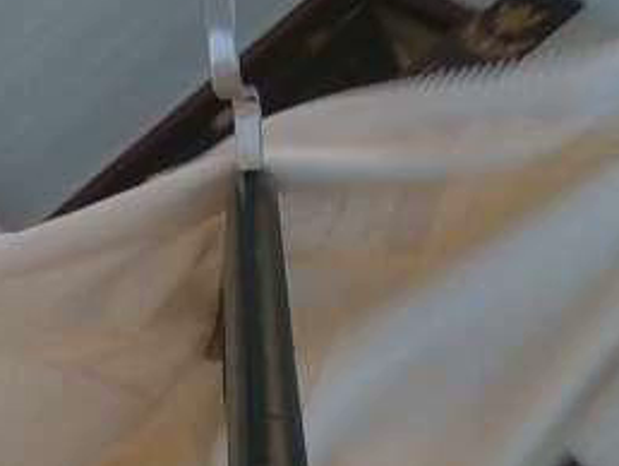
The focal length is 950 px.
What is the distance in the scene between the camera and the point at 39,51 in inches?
134.83

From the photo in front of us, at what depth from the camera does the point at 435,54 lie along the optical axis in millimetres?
3191

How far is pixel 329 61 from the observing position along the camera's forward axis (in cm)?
383.3

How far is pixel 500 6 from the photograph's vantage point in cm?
321.1

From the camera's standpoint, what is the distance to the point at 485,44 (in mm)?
3119
